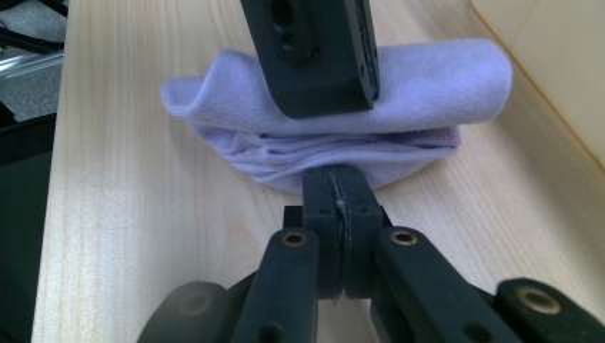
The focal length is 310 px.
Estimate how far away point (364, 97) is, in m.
0.064
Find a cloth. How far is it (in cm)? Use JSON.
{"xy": [445, 77], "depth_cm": 8.2}
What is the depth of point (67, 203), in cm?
12.2
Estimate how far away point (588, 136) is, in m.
0.112
